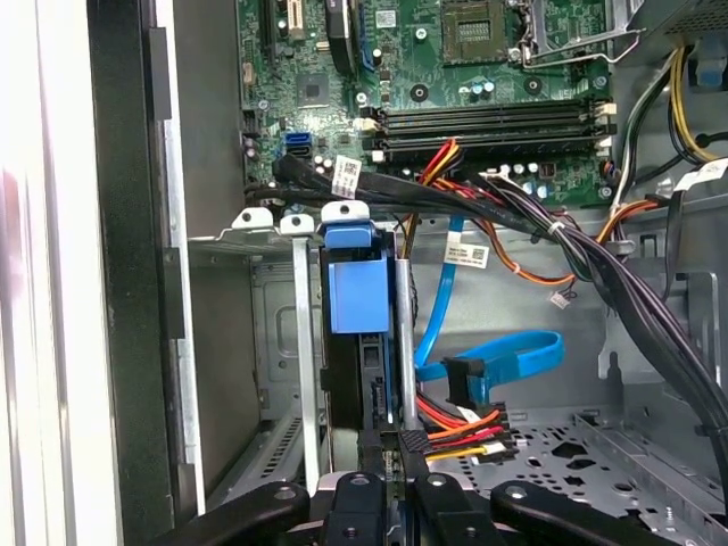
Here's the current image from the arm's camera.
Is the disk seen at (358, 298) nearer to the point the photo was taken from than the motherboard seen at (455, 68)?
yes
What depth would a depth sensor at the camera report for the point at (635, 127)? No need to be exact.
29 centimeters
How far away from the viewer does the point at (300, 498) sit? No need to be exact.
11 centimeters
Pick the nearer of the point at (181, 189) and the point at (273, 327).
the point at (181, 189)
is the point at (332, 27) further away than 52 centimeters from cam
no
